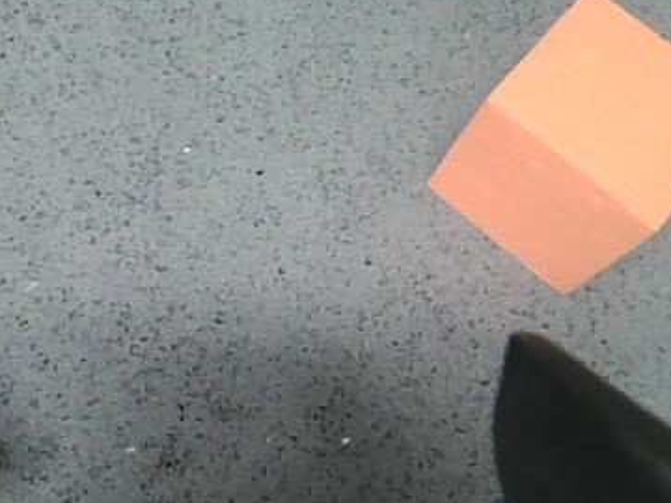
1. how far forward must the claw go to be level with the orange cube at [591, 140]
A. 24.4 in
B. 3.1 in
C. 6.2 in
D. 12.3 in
C
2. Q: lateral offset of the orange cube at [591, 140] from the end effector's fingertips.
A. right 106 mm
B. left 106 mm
A
